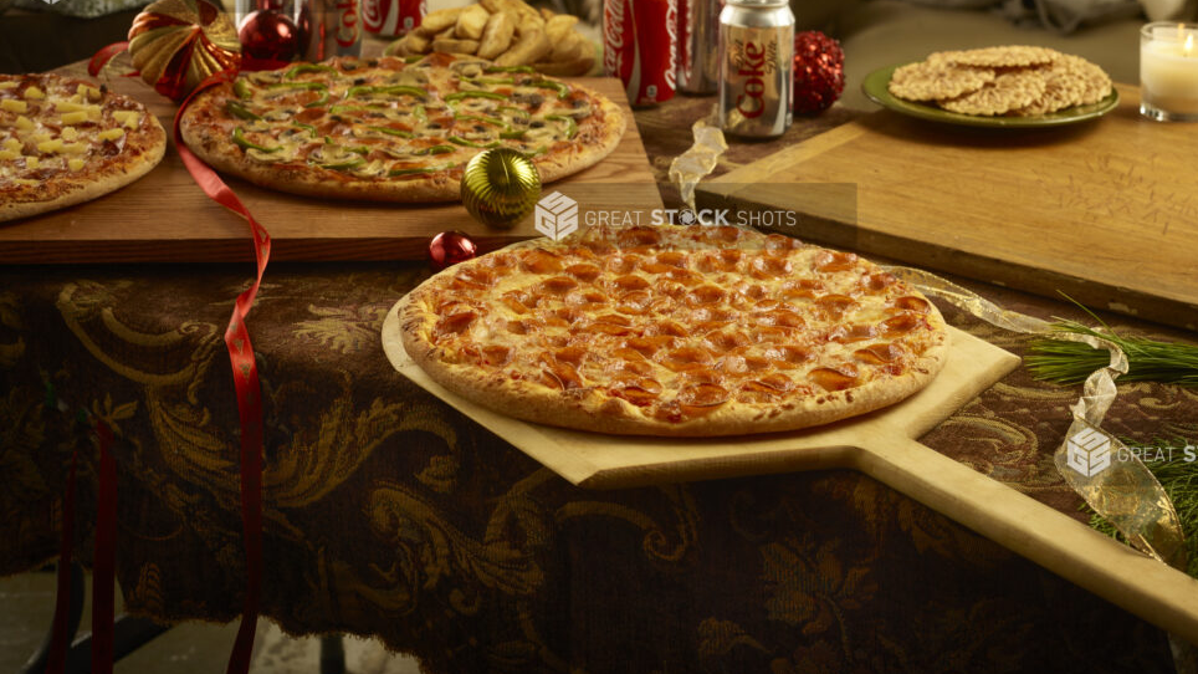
what is distance of the pepperoni pizza located at (674, 331) to the camera
Give it in cm.
151 cm.

From the camera, how far is the green plate located at (982, 121)? Give it in cm.
186 cm.

How far does the spot at pixel (850, 539) lie from the point of view of this shot? Give it in cm.
139 cm.

Estimate how far from the lens the spot at pixel (1126, 571) is. Give it in cm.
128 cm.

Can you tell if the spot at pixel (464, 372) is more than 70 cm away from the camera? Write 1 for yes and 0 for no.
1

